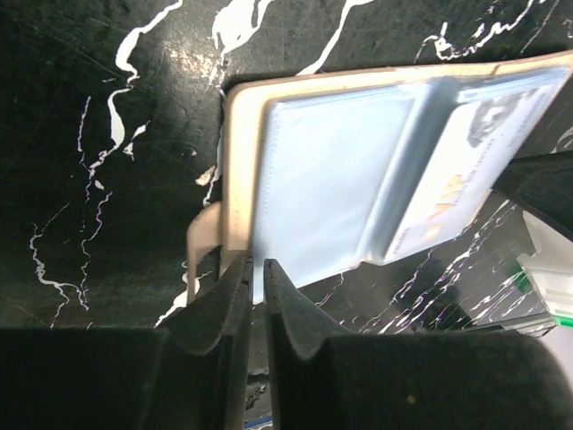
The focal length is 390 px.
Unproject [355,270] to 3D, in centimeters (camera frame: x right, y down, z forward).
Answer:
(3.8, 3.1, 21.7)

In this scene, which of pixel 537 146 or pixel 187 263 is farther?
pixel 537 146

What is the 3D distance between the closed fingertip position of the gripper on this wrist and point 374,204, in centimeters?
5.8

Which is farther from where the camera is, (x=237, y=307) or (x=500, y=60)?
(x=500, y=60)

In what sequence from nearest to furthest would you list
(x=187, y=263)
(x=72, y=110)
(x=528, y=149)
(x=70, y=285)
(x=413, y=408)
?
(x=413, y=408) < (x=72, y=110) < (x=70, y=285) < (x=187, y=263) < (x=528, y=149)

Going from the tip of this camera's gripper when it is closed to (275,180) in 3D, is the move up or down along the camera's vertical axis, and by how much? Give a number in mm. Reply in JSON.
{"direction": "up", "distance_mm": 31}

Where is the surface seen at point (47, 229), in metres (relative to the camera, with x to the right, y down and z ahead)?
(-0.069, 0.004, 0.107)

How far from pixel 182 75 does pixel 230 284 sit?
0.190 ft

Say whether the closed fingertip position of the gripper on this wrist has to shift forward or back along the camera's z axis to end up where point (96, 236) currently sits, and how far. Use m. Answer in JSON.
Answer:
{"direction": "back", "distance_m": 0.031}

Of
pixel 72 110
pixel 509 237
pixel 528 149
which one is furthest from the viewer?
pixel 509 237

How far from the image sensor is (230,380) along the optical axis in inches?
2.78

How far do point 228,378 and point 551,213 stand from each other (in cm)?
18.5

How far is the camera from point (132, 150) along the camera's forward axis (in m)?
0.10

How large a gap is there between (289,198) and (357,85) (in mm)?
44

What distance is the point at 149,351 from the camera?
33 millimetres

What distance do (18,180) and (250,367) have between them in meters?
0.19

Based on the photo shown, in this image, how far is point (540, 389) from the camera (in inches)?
1.25

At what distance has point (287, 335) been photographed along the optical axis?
2.91 inches

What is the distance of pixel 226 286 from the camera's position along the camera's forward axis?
4.24 inches

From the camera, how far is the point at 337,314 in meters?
0.25

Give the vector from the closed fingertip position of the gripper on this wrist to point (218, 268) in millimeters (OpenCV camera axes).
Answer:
(-16, 3, 9)

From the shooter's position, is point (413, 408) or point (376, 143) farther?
point (376, 143)

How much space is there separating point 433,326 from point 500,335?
14.61 inches

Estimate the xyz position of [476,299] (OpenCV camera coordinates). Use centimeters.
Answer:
(18.1, 8.1, 37.8)

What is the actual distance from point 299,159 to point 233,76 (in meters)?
0.04

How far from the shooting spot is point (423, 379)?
3.2cm

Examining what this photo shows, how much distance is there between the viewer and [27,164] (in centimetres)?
9.3
